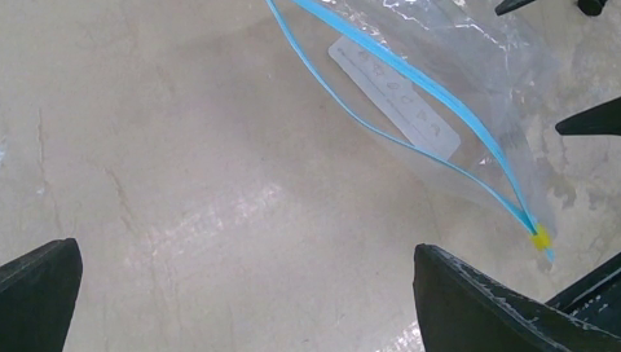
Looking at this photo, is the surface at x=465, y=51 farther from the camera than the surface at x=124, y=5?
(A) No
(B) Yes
(B) Yes
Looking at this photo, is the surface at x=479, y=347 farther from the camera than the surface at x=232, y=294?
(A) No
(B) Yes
(A) No
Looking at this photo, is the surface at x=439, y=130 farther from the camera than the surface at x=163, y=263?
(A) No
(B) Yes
(B) Yes
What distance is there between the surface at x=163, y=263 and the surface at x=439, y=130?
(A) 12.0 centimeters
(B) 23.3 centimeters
(B) 23.3 centimeters
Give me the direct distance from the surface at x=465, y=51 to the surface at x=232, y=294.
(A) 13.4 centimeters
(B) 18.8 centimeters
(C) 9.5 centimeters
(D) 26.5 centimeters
(D) 26.5 centimeters
